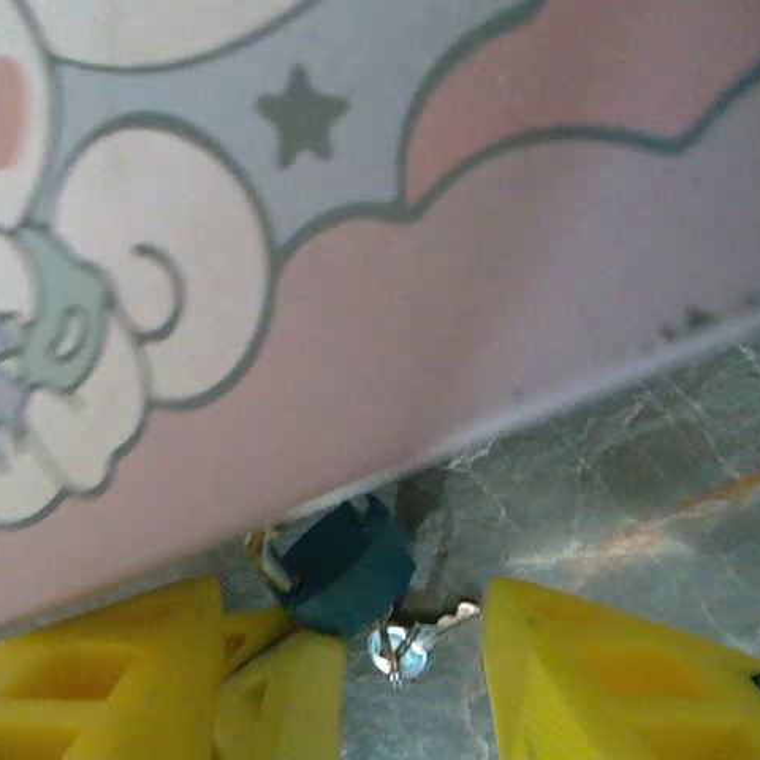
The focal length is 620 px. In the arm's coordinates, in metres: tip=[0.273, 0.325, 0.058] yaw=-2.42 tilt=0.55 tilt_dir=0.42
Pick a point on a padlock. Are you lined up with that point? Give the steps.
Padlock: pixel (344, 573)
Going straight down, the gripper lands at: (451, 501)
Gap right in the image ≈ -0.010 m
Gap up in the image ≈ -0.005 m
Image right, in the arm's axes = (cos(yaw), sin(yaw)) = (cos(-2.42), sin(-2.42)) = (-0.751, -0.661)
Image up, in the arm's axes = (-sin(yaw), cos(yaw)) = (0.661, -0.751)
Move = gap right × image right + gap up × image up = -0.010 × (-0.751, -0.661) + (-0.005) × (0.661, -0.751) = (0.004, 0.010) m
Goal = tip + move = (0.273, 0.325) + (0.004, 0.010) = (0.277, 0.335) m
Length of the move = √(0.004² + 0.010²) = 0.011 m
Lined up (within 0.02 m)? 0.011 < 0.02, so yes
